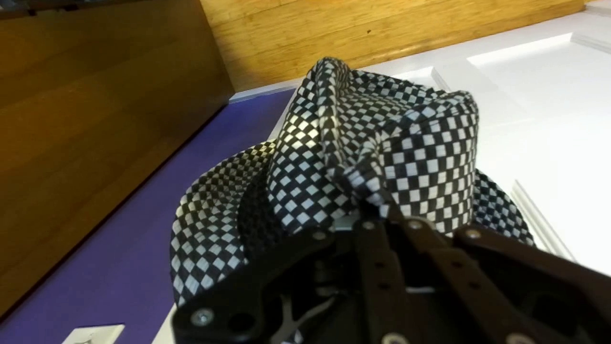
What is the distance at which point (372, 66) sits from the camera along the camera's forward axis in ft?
4.423

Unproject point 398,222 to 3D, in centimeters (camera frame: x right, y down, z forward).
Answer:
(3.4, 1.8, 13.2)

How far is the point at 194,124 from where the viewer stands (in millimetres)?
1137

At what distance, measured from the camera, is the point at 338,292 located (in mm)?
126

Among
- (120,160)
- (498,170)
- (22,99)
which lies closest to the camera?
(498,170)

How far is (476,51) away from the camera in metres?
1.127

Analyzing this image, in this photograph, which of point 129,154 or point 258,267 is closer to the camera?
point 258,267

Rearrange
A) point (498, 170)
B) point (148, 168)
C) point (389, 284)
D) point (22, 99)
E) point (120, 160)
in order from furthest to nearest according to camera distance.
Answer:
point (148, 168), point (120, 160), point (22, 99), point (498, 170), point (389, 284)

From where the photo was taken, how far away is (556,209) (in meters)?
0.440

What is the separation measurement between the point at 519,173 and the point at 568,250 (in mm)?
165

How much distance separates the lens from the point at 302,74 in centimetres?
142.7

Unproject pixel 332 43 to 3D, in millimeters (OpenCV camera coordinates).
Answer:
(93, -505, 1351)

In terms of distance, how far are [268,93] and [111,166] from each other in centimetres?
73.5

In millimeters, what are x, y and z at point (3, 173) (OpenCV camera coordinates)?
(-484, -1, 555)

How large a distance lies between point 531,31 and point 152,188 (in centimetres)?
126.5

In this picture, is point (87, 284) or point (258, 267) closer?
point (258, 267)

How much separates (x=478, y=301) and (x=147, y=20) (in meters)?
1.134

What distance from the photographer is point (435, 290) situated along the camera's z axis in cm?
9.6

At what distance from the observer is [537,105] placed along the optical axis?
2.302ft

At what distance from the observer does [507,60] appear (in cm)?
101.0

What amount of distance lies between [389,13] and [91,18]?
0.954 meters

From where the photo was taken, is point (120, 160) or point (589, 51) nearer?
point (120, 160)

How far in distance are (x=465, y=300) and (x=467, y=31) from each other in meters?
1.430
